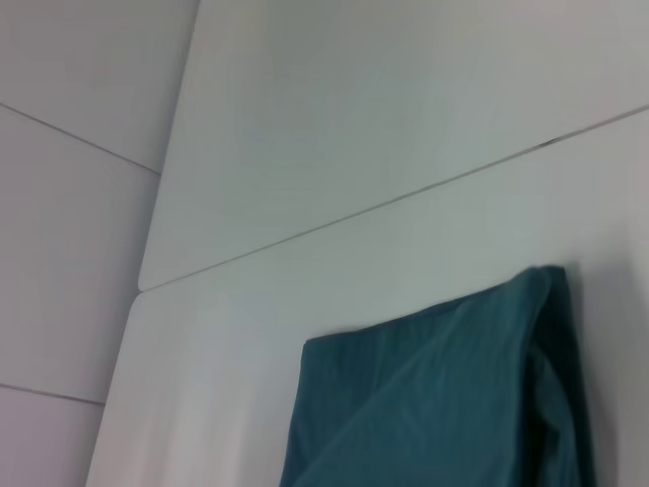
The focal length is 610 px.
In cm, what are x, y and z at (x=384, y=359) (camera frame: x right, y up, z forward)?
(4.3, -9.1, 49.3)

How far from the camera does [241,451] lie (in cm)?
60.0

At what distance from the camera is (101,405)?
0.920 meters

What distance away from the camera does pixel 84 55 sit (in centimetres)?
99.8

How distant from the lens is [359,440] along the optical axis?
48.5cm

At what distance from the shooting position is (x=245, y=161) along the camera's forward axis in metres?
0.807

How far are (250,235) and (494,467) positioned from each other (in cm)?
42.2

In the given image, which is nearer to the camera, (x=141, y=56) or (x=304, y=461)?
(x=304, y=461)

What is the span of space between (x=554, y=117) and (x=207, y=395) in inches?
18.18

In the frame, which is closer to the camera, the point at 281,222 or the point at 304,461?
the point at 304,461

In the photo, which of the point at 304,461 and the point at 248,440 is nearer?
the point at 304,461

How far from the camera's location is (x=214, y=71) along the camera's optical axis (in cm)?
99.9

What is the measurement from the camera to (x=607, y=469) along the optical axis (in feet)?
1.110

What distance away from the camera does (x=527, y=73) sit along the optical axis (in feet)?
1.578

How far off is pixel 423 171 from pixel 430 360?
16.9cm

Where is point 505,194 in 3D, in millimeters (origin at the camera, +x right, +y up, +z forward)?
(129, 39, 457)

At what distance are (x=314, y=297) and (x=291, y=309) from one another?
1.43 inches
